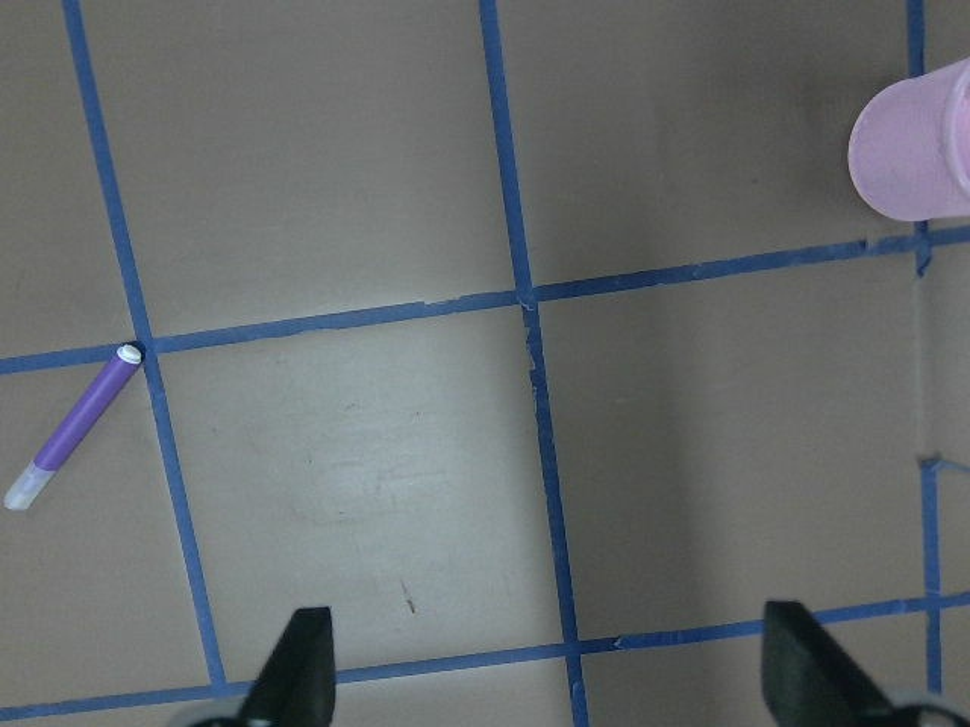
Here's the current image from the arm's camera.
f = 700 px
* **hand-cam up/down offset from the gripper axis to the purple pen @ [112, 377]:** 20 mm up
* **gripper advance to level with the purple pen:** 272 mm
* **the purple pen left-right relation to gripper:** left
